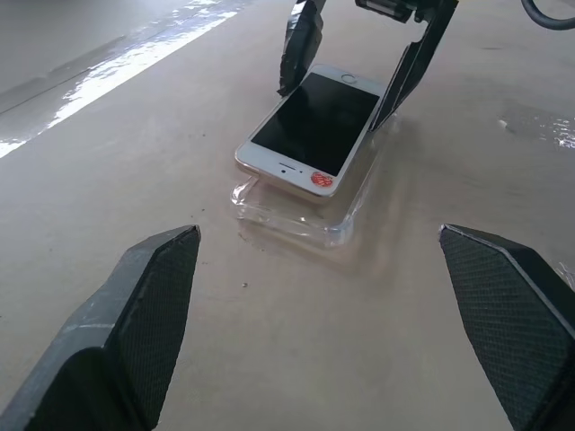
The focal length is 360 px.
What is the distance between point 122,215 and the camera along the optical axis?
0.563 feet

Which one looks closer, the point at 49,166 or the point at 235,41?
the point at 49,166

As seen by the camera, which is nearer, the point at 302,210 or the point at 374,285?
the point at 374,285

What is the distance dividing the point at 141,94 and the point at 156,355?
8.81 inches

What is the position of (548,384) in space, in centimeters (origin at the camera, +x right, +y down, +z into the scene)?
(4.5, 2.9, 6.1)

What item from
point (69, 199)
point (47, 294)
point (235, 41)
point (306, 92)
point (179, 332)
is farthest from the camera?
point (235, 41)

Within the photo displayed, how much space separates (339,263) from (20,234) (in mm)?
147

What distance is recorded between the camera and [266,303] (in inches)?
5.66

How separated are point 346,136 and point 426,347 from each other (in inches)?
4.60

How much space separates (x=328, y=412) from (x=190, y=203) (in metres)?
0.12

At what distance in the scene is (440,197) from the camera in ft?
0.63

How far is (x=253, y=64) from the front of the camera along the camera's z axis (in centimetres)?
28.6

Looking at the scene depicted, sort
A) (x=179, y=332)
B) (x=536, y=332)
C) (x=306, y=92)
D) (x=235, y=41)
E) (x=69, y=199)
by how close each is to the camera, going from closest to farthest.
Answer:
(x=536, y=332), (x=179, y=332), (x=69, y=199), (x=306, y=92), (x=235, y=41)

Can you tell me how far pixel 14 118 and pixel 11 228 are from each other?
0.10 meters

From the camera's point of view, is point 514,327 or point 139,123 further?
point 139,123

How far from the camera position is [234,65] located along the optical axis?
0.28 m

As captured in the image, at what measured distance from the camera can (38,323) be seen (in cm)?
13.2

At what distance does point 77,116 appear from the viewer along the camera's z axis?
0.23 metres

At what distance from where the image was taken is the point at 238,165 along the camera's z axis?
185 mm

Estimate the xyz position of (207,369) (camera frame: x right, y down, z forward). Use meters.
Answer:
(-0.029, 0.054, 0.124)

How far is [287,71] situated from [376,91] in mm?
60

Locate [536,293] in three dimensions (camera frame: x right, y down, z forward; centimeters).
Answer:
(4.6, 1.4, 6.4)

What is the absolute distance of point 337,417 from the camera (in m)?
0.12
